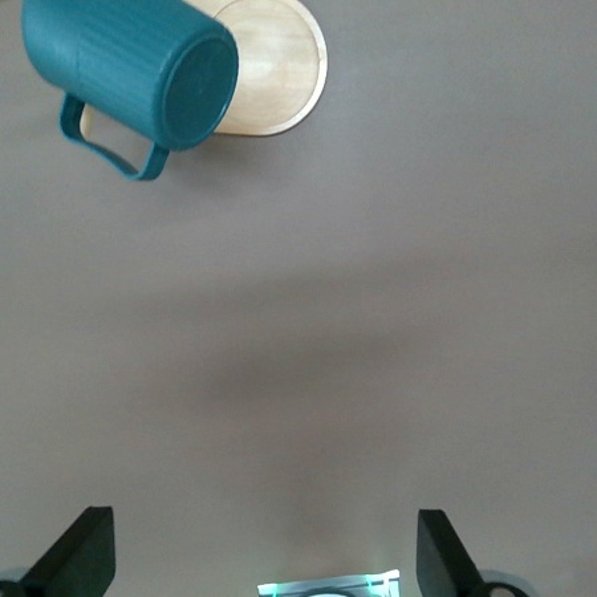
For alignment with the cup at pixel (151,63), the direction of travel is left.
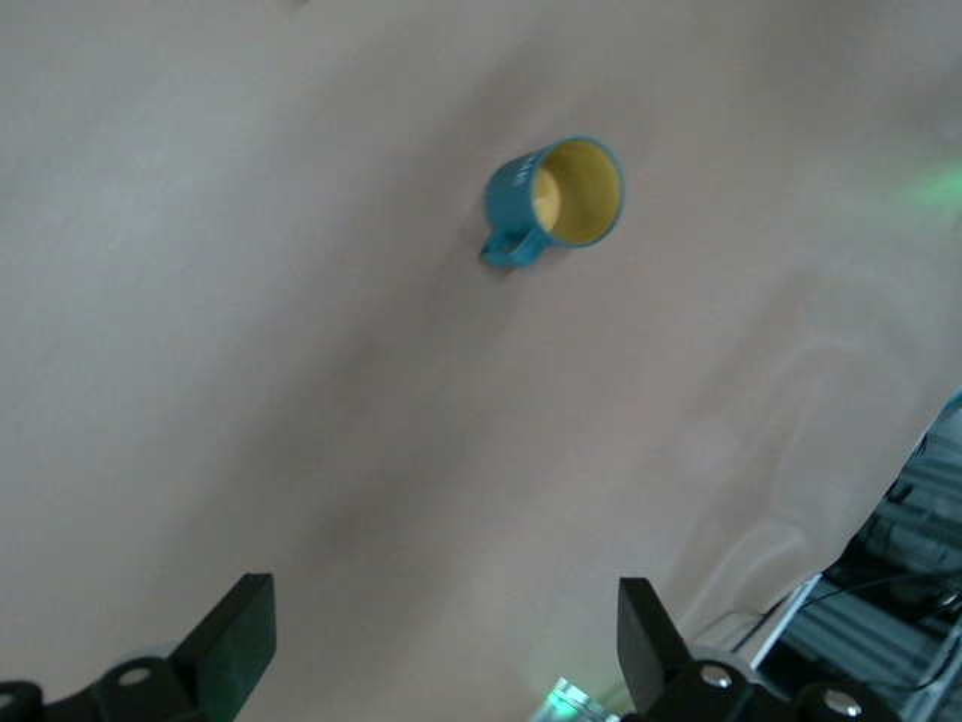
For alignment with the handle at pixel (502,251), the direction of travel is right.
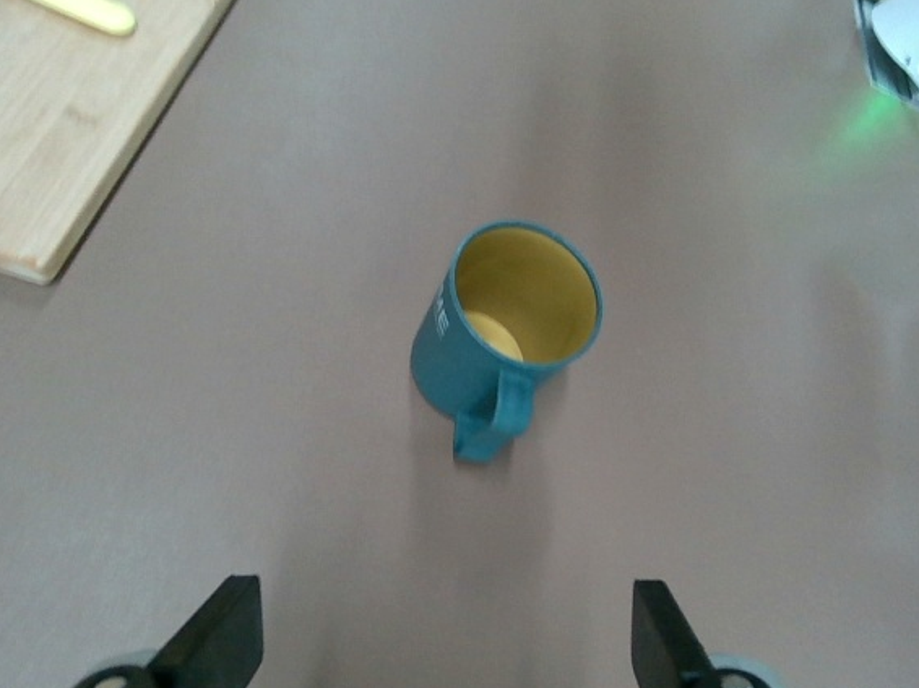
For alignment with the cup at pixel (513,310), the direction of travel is right.
